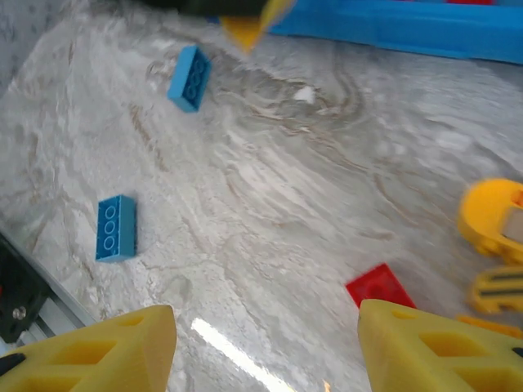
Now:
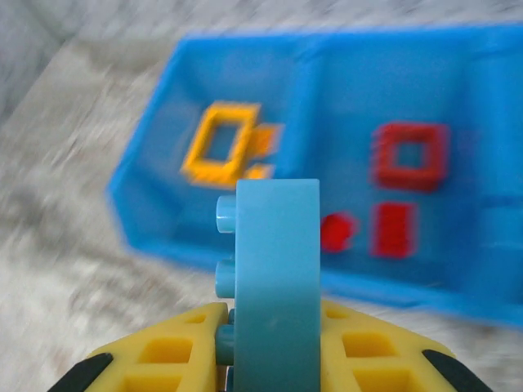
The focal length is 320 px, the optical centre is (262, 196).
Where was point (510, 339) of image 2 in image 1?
out of view
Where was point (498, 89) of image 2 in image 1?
out of view
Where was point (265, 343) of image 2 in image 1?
moved
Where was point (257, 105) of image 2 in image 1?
out of view
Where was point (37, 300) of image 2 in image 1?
[123, 69]
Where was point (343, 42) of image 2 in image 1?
out of view
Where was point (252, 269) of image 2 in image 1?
moved
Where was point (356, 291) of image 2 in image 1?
[417, 22]
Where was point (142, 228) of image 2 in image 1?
out of view
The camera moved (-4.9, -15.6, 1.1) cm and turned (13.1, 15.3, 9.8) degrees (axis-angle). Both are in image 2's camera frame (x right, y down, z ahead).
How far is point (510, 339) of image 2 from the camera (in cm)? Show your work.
Same point in image 1: out of view, so can't triangulate
Depth by eye ≈ 26.2 cm
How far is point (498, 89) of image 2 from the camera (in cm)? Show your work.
Same point in image 1: out of view, so can't triangulate
Depth by eye ≈ 24.1 cm
